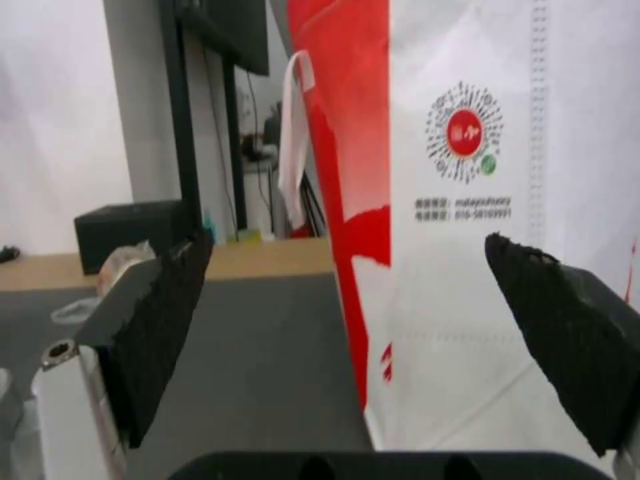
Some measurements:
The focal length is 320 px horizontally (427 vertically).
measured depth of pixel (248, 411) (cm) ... 32.4
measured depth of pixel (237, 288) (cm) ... 58.4
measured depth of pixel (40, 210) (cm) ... 83.3
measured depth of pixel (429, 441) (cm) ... 23.4
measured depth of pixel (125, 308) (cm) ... 7.8
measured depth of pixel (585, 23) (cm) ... 18.0
